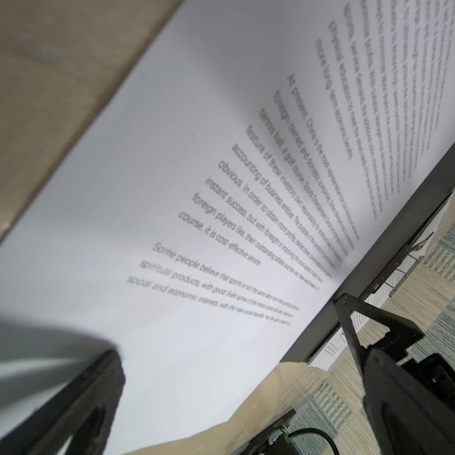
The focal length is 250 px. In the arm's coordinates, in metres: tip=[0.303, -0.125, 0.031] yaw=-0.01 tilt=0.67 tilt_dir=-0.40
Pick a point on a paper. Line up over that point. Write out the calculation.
Paper: pixel (269, 136)
Going straight down, the gripper lands at: (208, 313)
Error right in the image: about 0.027 m
Error up in the image: about 0.067 m
Image right, in the arm's axes = (cos(yaw), sin(yaw)) = (cos(-0.01), sin(-0.01)) = (1.000, -0.010)
Image up, in the arm's axes = (-sin(yaw), cos(yaw)) = (0.010, 1.000)
Move = error right * image right + error up * image up = 0.027 * (1.000, -0.010) + 0.067 * (0.010, 1.000) = (0.028, 0.067) m
Goal = tip + move = (0.303, -0.125) + (0.028, 0.067) = (0.331, -0.058) m
Length of the move = sqrt(0.028^2 + 0.067^2) = 0.073 m
Already lined up (within 0.02 m)? 0.073 >= 0.02, so no
